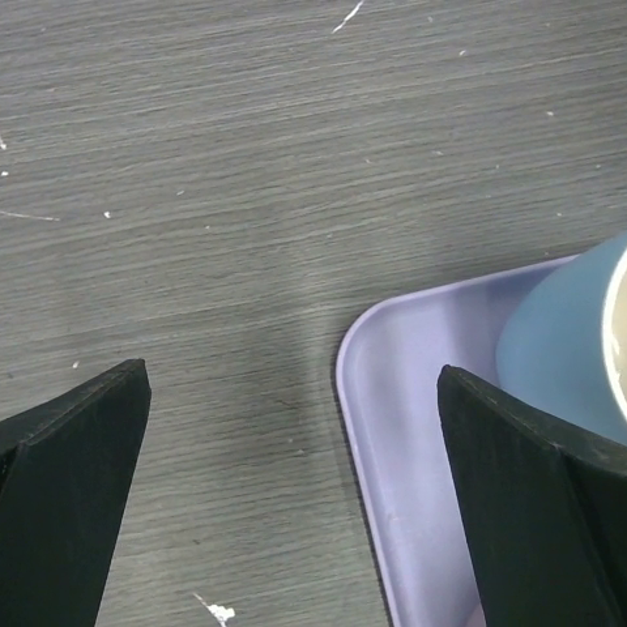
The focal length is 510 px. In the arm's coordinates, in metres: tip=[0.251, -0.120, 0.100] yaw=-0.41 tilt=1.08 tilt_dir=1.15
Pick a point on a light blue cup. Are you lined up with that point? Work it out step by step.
Light blue cup: pixel (562, 338)
Spot straight below the gripper: (289, 389)
Offset right in the picture ≈ 0.083 m
Offset up in the picture ≈ 0.012 m
Picture right, in the arm's axes = (cos(yaw), sin(yaw)) = (cos(-0.41), sin(-0.41)) = (0.917, -0.399)
Picture up, in the arm's axes = (-sin(yaw), cos(yaw)) = (0.399, 0.917)
Move = offset right * picture right + offset up * picture up = 0.083 * (0.917, -0.399) + 0.012 * (0.399, 0.917) = (0.081, -0.022) m
New position = tip + move = (0.251, -0.120) + (0.081, -0.022) = (0.332, -0.142) m
Length of the move = sqrt(0.081^2 + (-0.022)^2) = 0.084 m
Lined up (within 0.02 m)? 0.084 >= 0.02, so no
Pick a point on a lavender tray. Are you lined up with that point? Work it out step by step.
Lavender tray: pixel (402, 430)
Spot straight below the gripper: (289, 389)
Offset right in the picture ≈ 0.051 m
Offset up in the picture ≈ -0.018 m
Picture right, in the arm's axes = (cos(yaw), sin(yaw)) = (cos(-0.41), sin(-0.41)) = (0.917, -0.399)
Picture up, in the arm's axes = (-sin(yaw), cos(yaw)) = (0.399, 0.917)
Move = offset right * picture right + offset up * picture up = 0.051 * (0.917, -0.399) + (-0.018) * (0.399, 0.917) = (0.040, -0.037) m
New position = tip + move = (0.251, -0.120) + (0.040, -0.037) = (0.291, -0.157) m
Length of the move = sqrt(0.040^2 + (-0.037)^2) = 0.054 m
Lined up (within 0.02 m)? 0.054 >= 0.02, so no
